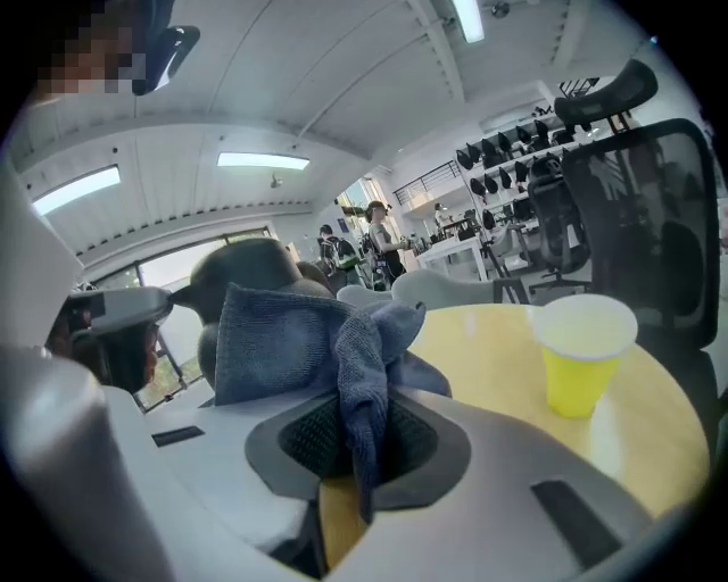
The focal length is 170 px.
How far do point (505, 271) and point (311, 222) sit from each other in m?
4.16

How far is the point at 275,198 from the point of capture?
3086 millimetres

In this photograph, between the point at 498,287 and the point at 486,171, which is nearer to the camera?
the point at 498,287

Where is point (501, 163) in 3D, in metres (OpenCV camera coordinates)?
(1.724, -1.656, 1.516)

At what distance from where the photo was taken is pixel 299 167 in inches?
79.60

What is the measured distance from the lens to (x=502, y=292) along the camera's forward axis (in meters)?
0.61

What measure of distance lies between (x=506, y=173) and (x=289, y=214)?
4.09 m

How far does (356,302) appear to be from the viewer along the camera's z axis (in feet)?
3.85

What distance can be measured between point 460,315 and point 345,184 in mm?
3932

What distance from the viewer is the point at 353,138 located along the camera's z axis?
2.24 metres

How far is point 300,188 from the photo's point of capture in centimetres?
317.0

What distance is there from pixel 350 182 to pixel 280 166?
71.30 inches

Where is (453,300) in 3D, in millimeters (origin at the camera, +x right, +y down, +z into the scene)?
(404, 30, 734)

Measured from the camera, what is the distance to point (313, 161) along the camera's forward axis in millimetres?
2503

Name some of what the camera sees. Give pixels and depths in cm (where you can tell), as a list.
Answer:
- kettle [245,272]
- cloth [313,342]: 10.3 cm
- yellow cup [582,351]

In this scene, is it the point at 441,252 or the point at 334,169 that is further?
the point at 334,169

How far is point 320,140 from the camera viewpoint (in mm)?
1890

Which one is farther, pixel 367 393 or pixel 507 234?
pixel 507 234
